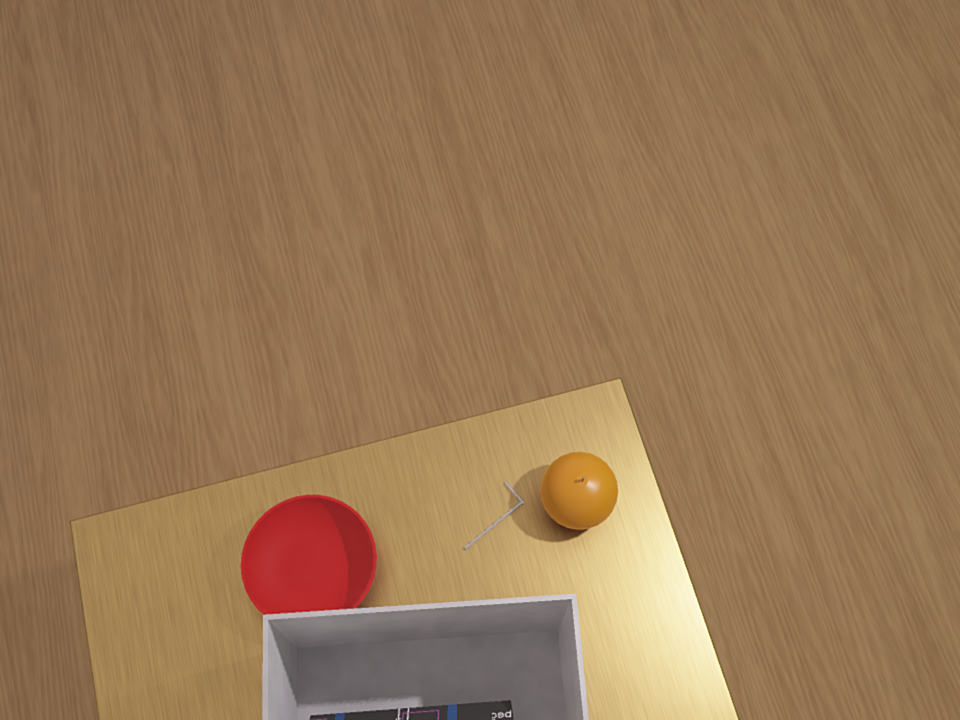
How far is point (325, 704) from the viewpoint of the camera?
1078 millimetres

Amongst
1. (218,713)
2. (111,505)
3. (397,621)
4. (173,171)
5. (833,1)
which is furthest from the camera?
(833,1)

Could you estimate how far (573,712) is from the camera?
99.7cm

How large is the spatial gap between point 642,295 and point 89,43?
4.314 feet

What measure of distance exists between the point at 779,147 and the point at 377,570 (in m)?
1.597

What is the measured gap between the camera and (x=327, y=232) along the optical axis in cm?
231.1

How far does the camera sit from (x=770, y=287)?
227.0 centimetres

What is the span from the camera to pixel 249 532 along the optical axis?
1108mm

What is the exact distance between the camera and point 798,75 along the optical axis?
2.460 metres

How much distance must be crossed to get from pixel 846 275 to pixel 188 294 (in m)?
1.308

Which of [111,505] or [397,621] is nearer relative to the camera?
[397,621]

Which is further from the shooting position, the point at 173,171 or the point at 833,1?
the point at 833,1

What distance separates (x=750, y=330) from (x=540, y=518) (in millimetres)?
1202

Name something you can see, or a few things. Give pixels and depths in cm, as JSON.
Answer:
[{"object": "bowl", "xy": [308, 557], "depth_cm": 112.9}]

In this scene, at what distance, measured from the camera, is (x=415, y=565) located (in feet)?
3.711

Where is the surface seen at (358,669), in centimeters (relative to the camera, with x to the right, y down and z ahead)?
(-11.6, 29.5, 109.0)

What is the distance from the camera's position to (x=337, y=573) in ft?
3.686

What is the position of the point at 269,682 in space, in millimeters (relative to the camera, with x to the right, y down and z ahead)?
(-172, 263, 932)
